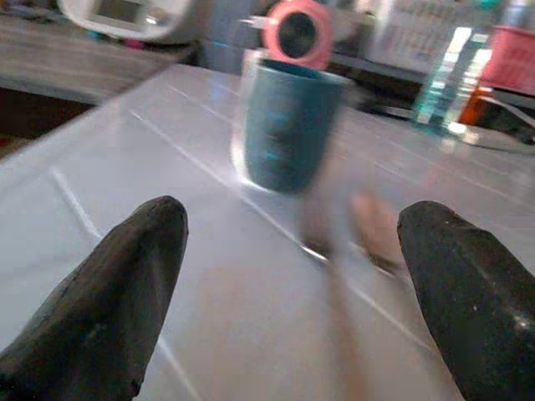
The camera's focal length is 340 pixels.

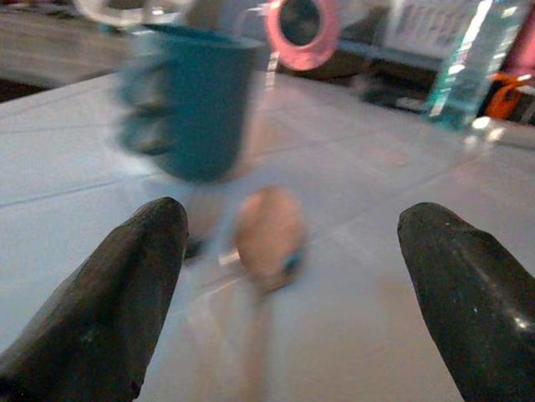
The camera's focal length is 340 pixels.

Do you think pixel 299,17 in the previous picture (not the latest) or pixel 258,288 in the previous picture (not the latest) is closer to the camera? Weighing pixel 299,17 in the previous picture (not the latest) against pixel 258,288 in the previous picture (not the latest) for camera distance, the nearer is pixel 258,288 in the previous picture (not the latest).
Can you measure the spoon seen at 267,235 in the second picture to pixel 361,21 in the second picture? Measured point to point, the spoon seen at 267,235 in the second picture and pixel 361,21 in the second picture are 596mm apart.
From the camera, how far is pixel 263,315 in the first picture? Looking through the camera, pixel 263,315 in the first picture is about 158mm away.
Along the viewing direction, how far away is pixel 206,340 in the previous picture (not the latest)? The estimated depth of pixel 206,340 in the previous picture (not the latest) from the camera is 139mm.
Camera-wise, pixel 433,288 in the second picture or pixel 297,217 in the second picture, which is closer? Weighing pixel 433,288 in the second picture against pixel 297,217 in the second picture for camera distance, the nearer is pixel 433,288 in the second picture.
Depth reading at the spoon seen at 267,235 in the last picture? The depth of the spoon seen at 267,235 in the last picture is 167mm.
